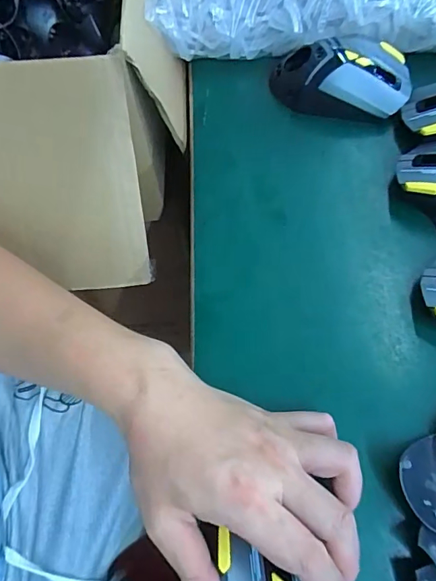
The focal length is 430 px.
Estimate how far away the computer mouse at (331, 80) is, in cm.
37.6
